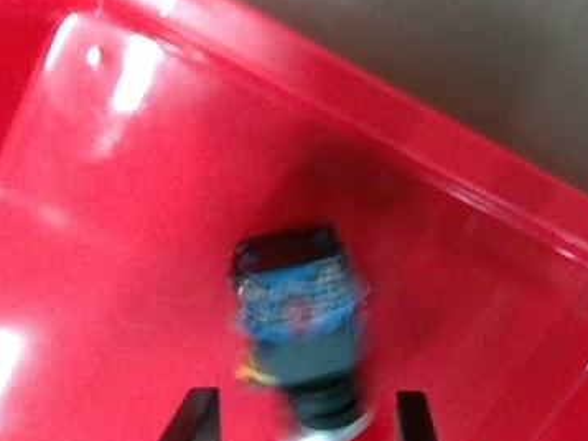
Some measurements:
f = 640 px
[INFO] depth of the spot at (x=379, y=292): 22.0 centimeters
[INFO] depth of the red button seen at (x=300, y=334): 19.3 centimeters
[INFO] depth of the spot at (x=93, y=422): 24.2 centimeters
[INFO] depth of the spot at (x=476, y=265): 21.5 centimeters
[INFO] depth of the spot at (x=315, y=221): 20.9 centimeters
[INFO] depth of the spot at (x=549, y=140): 19.9 centimeters
